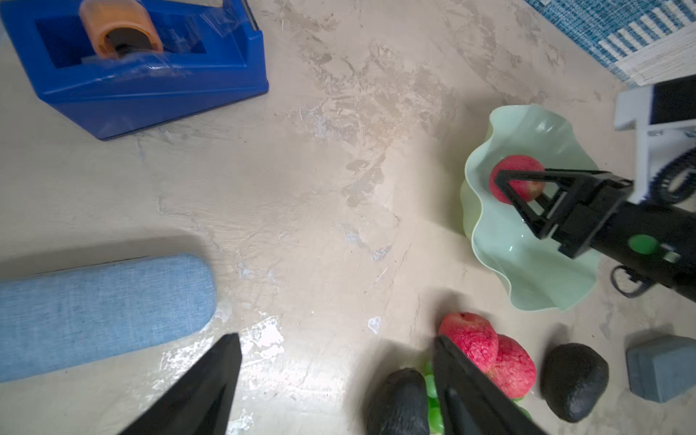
Question: Should the gripper move to the right or to the left in order to pull away from the pale green fruit bowl seen at (545, 280)? Format: JSON
Answer: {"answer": "left"}

Question: Is the red fruit seen at (467, 328) too far for the gripper's fingertips, given they can travel 100 millimetres at most? Format: JSON
Answer: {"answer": true}

